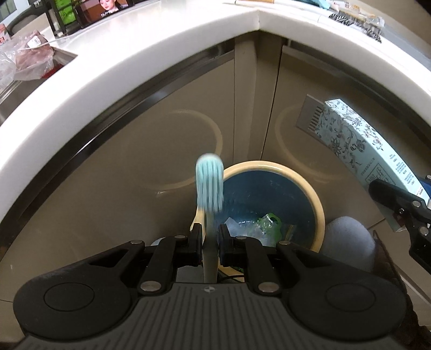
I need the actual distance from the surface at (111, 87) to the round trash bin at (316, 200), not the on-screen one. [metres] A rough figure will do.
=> About 0.45 m
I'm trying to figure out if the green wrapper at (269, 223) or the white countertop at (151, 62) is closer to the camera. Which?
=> The white countertop
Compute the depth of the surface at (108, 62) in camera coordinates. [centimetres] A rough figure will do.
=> About 15 cm
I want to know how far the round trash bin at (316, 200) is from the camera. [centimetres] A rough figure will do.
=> About 42 cm
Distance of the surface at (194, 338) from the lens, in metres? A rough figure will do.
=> About 0.04 m
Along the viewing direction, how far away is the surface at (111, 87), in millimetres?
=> About 159 mm
